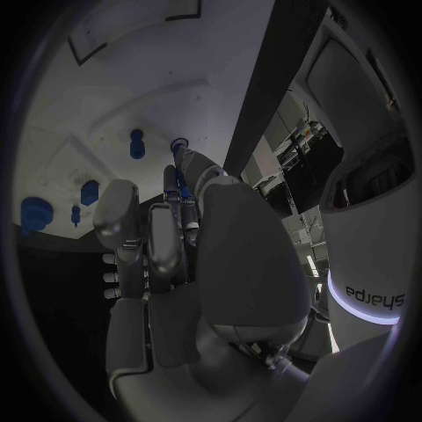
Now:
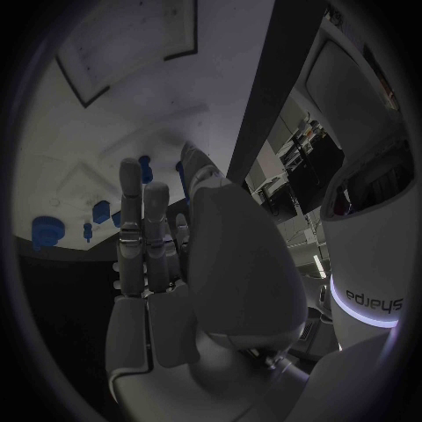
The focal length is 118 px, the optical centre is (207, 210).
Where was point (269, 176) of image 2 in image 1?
[265, 174]
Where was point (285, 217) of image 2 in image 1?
[280, 216]
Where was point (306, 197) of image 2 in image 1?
[302, 196]
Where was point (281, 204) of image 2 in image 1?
[277, 203]
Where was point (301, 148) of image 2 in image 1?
[298, 147]
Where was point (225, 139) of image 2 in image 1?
[224, 122]
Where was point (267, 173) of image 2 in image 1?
[264, 171]
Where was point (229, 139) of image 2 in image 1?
[229, 123]
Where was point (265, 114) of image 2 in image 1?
[266, 101]
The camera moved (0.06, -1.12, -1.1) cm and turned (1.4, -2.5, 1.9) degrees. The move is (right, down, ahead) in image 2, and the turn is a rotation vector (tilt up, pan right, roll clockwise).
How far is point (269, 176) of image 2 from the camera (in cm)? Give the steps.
Match in image 1: (265, 174)
Lens distortion: too large to triangulate
Depth by eye ~ 130.1 cm
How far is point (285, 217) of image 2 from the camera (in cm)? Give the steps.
Match in image 1: (280, 216)
Lens distortion: too large to triangulate
Depth by eye ~ 138.6 cm
